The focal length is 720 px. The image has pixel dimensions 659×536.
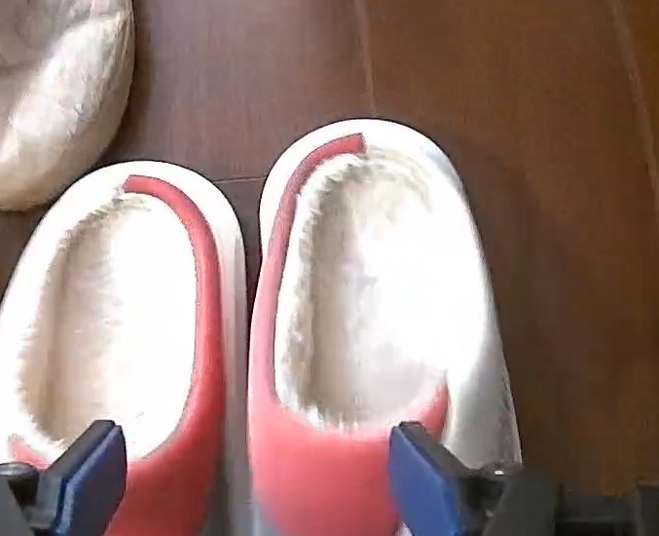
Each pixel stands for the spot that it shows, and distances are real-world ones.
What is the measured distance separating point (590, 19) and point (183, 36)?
0.687 feet

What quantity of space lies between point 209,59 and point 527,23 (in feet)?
0.528

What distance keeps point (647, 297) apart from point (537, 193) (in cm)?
7.3

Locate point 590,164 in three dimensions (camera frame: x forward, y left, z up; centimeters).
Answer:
(33.1, -12.6, 4.9)

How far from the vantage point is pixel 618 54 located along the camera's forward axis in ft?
1.115

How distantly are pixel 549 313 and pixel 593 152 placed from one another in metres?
0.081

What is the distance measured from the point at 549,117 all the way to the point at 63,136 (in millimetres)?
229

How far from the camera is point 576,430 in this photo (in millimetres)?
315

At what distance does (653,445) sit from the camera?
31.3 cm

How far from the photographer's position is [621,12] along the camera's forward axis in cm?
34.3

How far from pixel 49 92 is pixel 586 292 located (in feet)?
0.868

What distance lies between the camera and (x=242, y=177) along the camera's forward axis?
33.3 cm

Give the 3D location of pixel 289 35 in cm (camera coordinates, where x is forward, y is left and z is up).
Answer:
(34.7, 1.9, 11.5)

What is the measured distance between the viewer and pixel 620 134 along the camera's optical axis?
0.333 meters

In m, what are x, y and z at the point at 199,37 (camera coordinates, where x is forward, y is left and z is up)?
(0.349, 0.064, 0.116)

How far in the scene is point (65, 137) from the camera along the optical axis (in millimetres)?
310

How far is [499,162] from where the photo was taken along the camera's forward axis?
0.333 m

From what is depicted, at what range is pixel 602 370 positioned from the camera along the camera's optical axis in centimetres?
31.7
